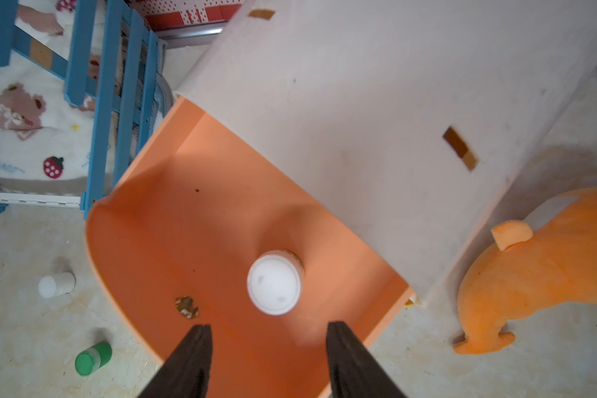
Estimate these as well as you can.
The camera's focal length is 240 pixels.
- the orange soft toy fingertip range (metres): 0.313
